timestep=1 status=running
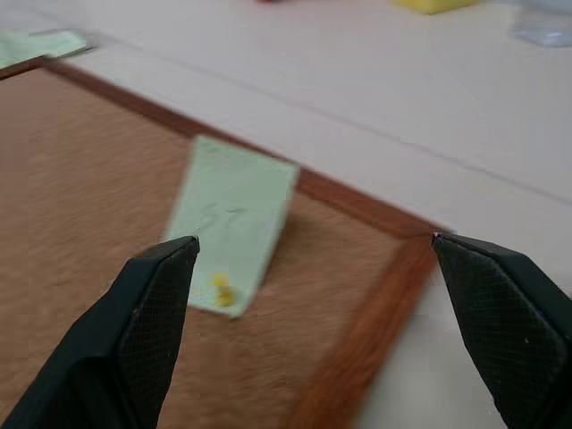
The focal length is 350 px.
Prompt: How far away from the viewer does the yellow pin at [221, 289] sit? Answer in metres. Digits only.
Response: 0.151

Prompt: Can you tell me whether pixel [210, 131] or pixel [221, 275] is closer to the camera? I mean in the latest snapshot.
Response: pixel [221, 275]

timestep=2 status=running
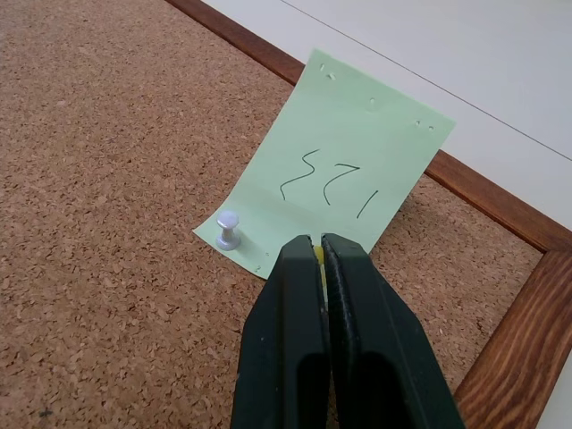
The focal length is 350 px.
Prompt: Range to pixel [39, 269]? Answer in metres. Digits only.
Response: 0.101

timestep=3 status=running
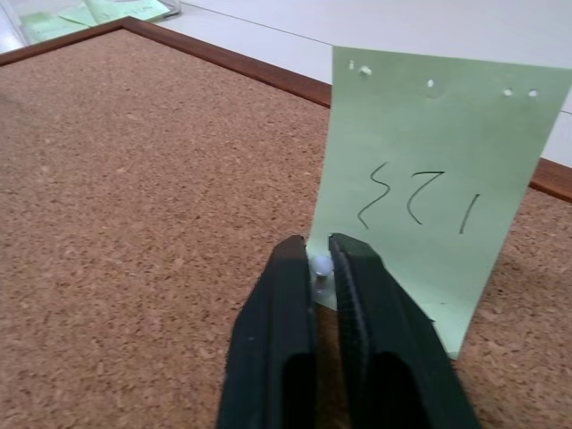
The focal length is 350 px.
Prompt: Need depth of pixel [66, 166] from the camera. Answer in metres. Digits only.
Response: 0.154

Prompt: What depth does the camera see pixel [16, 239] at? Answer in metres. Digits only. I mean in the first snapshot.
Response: 0.174

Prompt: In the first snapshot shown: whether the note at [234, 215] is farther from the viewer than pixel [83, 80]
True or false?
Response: False.

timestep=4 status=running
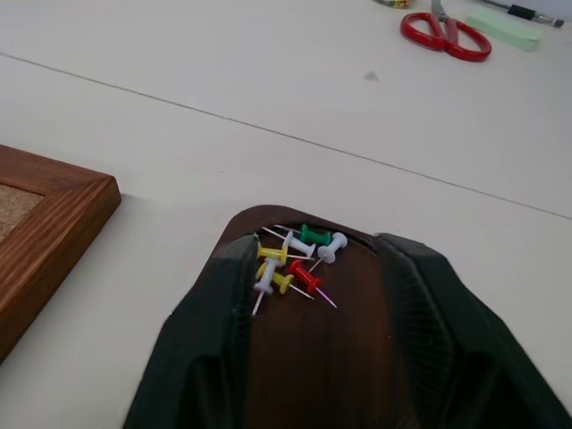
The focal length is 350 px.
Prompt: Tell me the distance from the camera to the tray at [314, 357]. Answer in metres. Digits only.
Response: 0.133

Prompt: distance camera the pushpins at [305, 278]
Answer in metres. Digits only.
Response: 0.154

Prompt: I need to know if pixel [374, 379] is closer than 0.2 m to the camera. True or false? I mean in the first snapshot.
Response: True.

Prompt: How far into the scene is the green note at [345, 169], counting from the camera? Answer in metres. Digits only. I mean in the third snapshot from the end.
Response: 0.120

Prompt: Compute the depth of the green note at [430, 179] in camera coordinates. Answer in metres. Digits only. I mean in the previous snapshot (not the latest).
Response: 0.087

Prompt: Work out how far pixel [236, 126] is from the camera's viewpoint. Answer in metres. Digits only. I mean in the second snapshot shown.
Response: 0.154

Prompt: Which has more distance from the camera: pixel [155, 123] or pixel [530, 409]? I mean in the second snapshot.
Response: pixel [155, 123]

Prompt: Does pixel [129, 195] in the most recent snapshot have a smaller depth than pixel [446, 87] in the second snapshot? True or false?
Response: True.

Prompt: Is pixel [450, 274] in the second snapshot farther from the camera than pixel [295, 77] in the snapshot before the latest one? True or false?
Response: False.

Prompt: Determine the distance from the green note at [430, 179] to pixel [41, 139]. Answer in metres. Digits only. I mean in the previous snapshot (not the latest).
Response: 0.179

